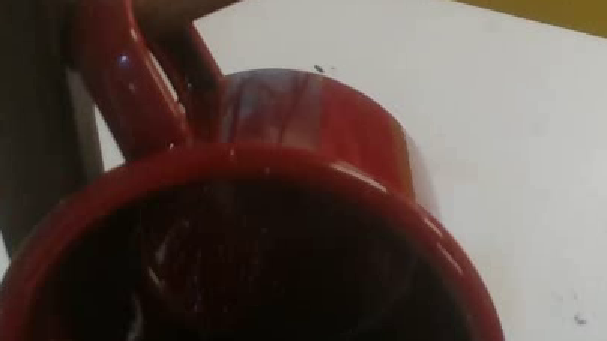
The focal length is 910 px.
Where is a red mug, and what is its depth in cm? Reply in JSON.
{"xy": [260, 227], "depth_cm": 21.7}
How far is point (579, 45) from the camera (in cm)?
62.3
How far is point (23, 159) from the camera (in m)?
0.20
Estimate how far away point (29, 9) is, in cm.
17.1
